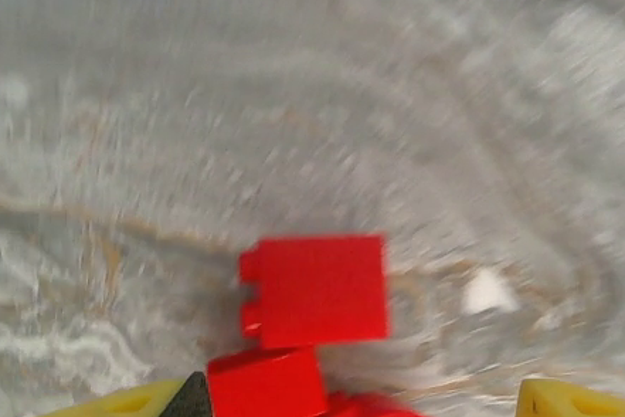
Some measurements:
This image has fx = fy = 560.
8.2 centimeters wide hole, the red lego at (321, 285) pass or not Yes
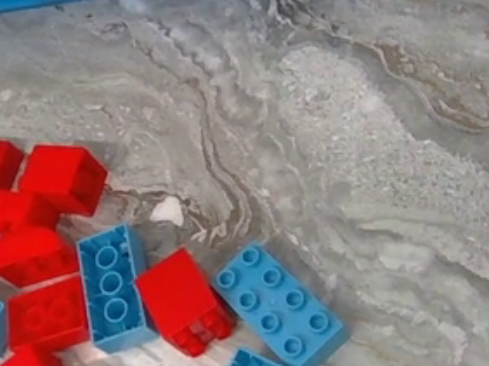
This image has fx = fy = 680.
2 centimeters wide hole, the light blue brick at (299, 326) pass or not No
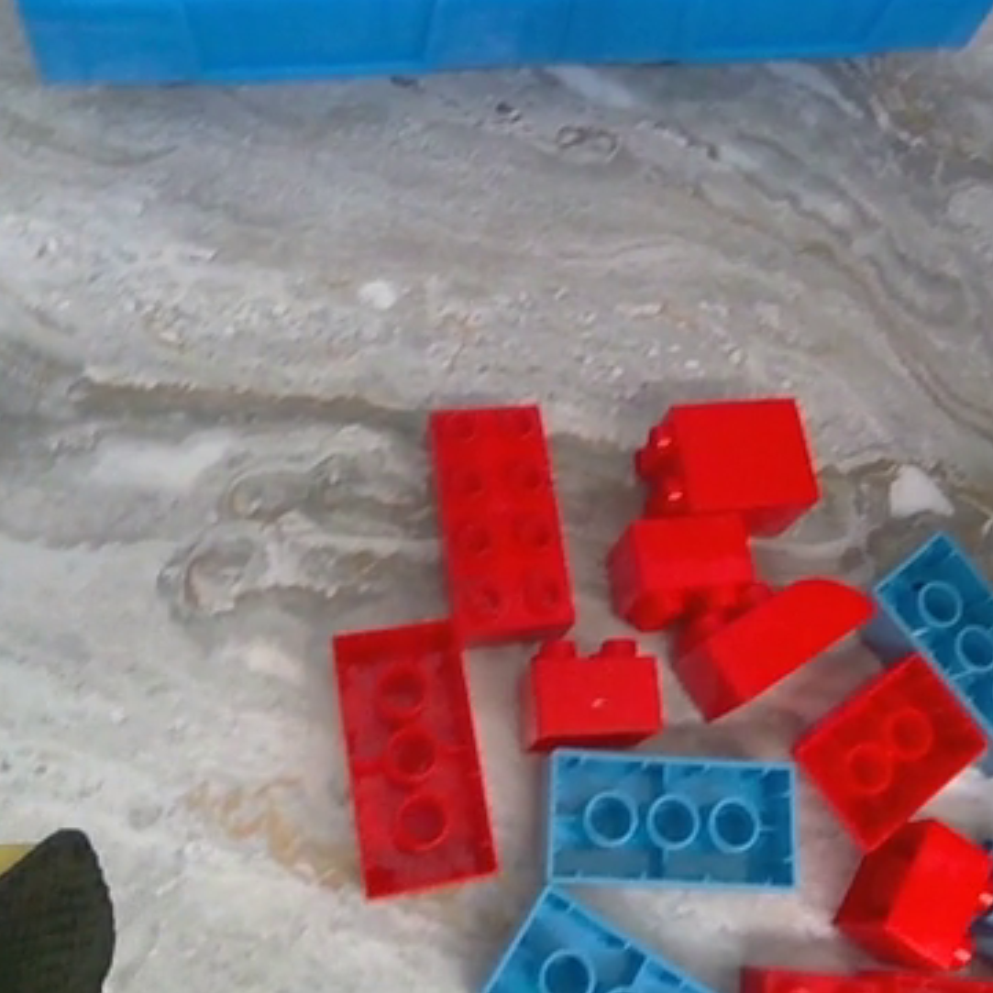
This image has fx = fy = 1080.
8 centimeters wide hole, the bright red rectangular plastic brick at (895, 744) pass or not Yes
